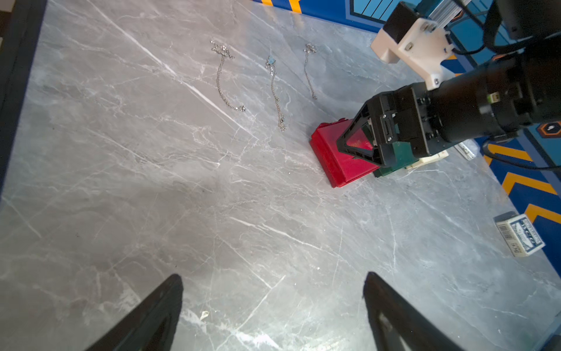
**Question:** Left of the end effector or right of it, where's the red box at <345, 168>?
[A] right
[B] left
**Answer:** A

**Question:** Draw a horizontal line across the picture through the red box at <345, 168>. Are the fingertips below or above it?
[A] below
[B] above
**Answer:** A

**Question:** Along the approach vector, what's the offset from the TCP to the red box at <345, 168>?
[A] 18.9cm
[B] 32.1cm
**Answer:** A

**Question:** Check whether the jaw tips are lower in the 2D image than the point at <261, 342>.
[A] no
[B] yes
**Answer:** A

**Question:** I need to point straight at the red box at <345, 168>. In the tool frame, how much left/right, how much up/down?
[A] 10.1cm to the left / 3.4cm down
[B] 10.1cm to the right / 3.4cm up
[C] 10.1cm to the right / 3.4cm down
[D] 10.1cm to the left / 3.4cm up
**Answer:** C

